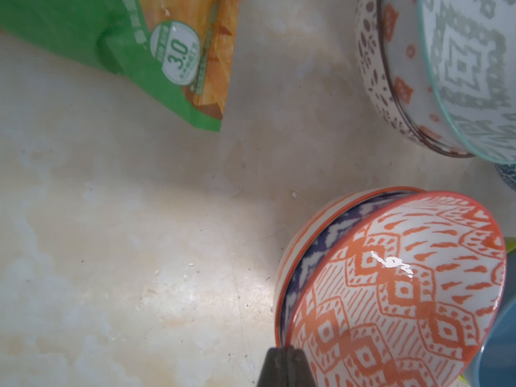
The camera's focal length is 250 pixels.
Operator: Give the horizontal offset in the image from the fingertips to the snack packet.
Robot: 4.5 cm to the left
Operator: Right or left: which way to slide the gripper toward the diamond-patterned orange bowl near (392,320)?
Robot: Right
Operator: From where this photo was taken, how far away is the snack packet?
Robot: 8.9 cm
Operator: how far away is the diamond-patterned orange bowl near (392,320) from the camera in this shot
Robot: 15.1 cm
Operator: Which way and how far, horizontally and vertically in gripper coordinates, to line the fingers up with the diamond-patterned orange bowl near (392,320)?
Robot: 7.0 cm to the right / 3.5 cm down
